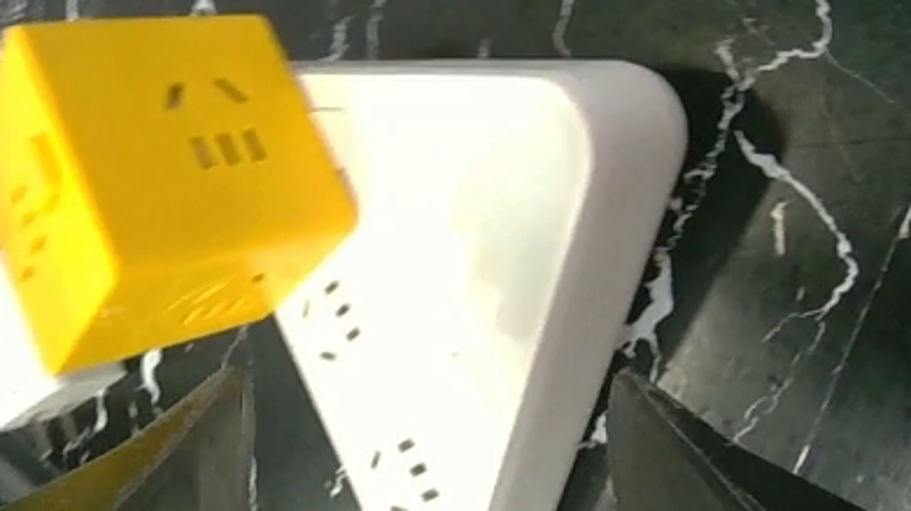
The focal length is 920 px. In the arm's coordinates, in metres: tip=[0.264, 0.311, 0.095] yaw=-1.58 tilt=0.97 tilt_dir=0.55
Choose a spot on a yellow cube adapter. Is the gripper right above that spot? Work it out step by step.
Yellow cube adapter: pixel (161, 187)
Where the gripper would land: (555, 360)
Offset right in the picture ≈ -0.063 m
Offset up in the picture ≈ 0.034 m
Picture right, in the arm's axes = (cos(yaw), sin(yaw)) = (cos(-1.58), sin(-1.58)) = (-0.009, -1.000)
Picture up, in the arm's axes = (-sin(yaw), cos(yaw)) = (1.000, -0.009)
Move = offset right × picture right + offset up × picture up = -0.063 × (-0.009, -1.000) + 0.034 × (1.000, -0.009) = (0.035, 0.063) m
Goal = tip + move = (0.264, 0.311) + (0.035, 0.063) = (0.299, 0.374) m
Distance to move = √(0.035² + 0.063²) = 0.072 m
Lined up (within 0.02 m)? 0.072 ≥ 0.02, so no
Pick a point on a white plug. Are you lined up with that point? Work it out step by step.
White plug: pixel (450, 337)
Where the gripper would land: (555, 360)
Offset right in the picture ≈ -0.025 m
Offset up in the picture ≈ 0.003 m
Picture right, in the arm's axes = (cos(yaw), sin(yaw)) = (cos(-1.58), sin(-1.58)) = (-0.009, -1.000)
Picture up, in the arm's axes = (-sin(yaw), cos(yaw)) = (1.000, -0.009)
Move = offset right × picture right + offset up × picture up = -0.025 × (-0.009, -1.000) + 0.003 × (1.000, -0.009) = (0.003, 0.025) m
Goal = tip + move = (0.264, 0.311) + (0.003, 0.025) = (0.267, 0.336) m
Distance to move = √(0.003² + 0.025²) = 0.025 m
Lined up (within 0.02 m)? 0.025 ≥ 0.02, so no
